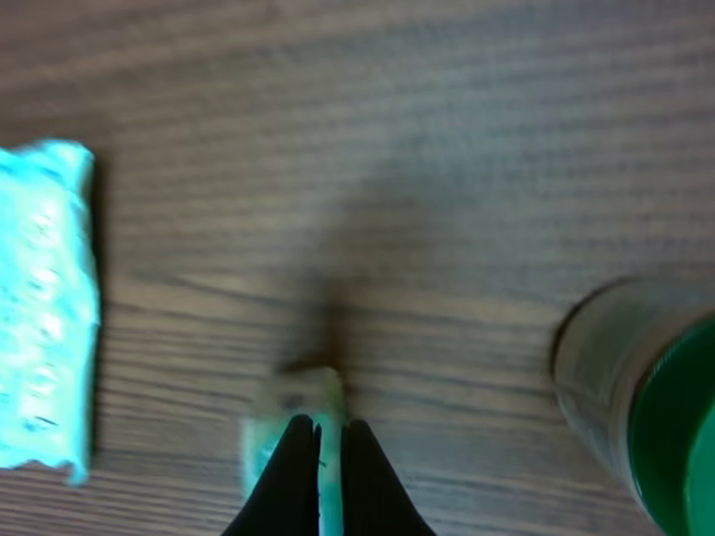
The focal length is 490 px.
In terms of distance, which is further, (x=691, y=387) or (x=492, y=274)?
(x=492, y=274)

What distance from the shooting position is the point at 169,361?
0.190 metres

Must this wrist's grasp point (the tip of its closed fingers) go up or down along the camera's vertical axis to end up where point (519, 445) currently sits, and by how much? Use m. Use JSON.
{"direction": "down", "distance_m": 0.032}

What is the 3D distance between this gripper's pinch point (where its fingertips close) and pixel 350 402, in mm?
92

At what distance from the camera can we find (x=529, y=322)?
0.585ft

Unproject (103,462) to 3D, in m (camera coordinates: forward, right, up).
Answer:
(0.196, -0.105, -0.080)

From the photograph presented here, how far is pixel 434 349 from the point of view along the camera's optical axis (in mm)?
182

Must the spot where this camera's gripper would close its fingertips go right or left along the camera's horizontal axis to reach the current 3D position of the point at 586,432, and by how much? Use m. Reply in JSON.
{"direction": "right", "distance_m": 0.072}

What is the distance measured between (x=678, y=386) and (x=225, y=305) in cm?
14.6

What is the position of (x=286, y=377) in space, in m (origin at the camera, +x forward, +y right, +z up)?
(0.181, -0.027, -0.041)

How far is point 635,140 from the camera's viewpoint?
171 millimetres

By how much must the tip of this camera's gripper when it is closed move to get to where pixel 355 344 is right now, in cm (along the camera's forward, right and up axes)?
(8.9, 0.2, 0.5)

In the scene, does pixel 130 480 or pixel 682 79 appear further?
pixel 130 480

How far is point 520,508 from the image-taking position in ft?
0.601

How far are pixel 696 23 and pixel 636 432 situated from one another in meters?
0.144

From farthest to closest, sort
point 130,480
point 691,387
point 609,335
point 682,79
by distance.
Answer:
point 130,480
point 682,79
point 609,335
point 691,387

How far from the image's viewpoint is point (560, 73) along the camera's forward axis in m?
0.171

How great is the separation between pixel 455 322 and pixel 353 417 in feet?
0.175

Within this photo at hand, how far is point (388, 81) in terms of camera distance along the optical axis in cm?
17.6

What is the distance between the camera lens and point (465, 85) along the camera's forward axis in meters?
0.174

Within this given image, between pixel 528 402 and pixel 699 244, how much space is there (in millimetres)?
82

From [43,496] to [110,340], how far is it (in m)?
0.076

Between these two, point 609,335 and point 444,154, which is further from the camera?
point 444,154

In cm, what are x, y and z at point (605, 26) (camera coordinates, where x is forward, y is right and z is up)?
(16.9, 8.7, 8.5)

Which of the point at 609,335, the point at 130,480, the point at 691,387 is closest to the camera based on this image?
the point at 691,387

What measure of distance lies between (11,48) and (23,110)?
0.025 metres

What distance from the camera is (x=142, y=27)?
182mm
